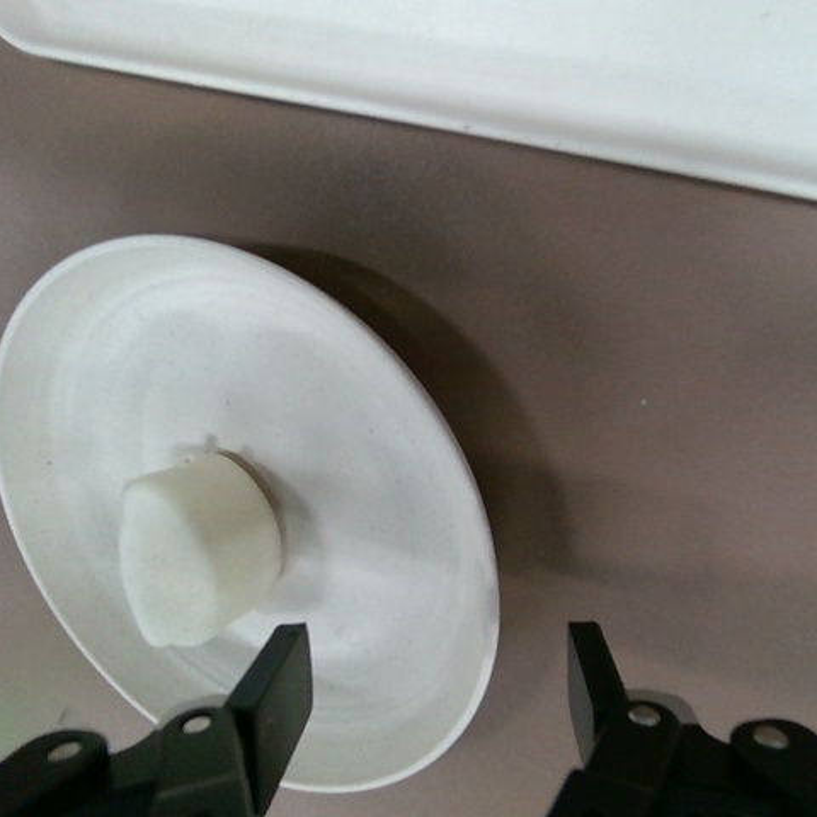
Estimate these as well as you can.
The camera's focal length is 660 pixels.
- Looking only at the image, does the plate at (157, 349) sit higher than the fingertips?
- Yes.
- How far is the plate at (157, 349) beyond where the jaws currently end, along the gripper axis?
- Estimated 7.3 centimeters.
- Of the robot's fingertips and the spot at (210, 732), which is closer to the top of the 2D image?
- The robot's fingertips are closer to the top edge than the spot at (210, 732).
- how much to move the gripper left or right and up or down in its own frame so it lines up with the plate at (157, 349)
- Shift 10.1 centimeters to the left and 7.3 centimeters up.
